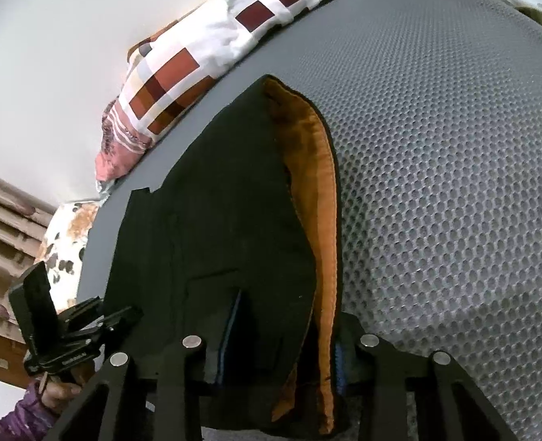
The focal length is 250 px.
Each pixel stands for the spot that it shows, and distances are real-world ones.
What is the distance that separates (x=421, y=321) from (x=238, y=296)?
0.085 metres

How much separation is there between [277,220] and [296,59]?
250 mm

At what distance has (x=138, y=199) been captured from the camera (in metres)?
0.321

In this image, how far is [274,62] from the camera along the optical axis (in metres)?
0.292

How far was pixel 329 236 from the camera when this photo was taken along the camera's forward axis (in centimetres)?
10.3

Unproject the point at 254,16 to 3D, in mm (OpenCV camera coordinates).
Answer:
(-31, -347, 319)

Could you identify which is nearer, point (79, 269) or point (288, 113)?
point (288, 113)

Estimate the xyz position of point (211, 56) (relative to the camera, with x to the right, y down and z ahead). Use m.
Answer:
(-0.104, -0.285, 0.357)

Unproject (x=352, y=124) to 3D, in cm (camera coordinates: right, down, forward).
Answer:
(5.8, -6.9, 16.4)

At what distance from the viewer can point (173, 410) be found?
0.045 meters

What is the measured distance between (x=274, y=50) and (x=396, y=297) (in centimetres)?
36.4

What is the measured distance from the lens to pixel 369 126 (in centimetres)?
15.5

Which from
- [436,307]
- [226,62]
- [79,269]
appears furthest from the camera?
[79,269]

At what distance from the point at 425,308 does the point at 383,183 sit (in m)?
0.074

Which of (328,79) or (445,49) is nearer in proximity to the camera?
(445,49)

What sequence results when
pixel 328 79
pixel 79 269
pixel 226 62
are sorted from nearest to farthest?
pixel 328 79
pixel 226 62
pixel 79 269

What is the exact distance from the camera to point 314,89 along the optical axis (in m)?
0.210

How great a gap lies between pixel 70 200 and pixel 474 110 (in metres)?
1.371

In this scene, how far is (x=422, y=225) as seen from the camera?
10.9 centimetres

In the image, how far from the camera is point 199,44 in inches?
13.56

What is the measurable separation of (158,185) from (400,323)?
382 mm

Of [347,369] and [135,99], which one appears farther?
[135,99]

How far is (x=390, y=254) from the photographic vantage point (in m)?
0.115
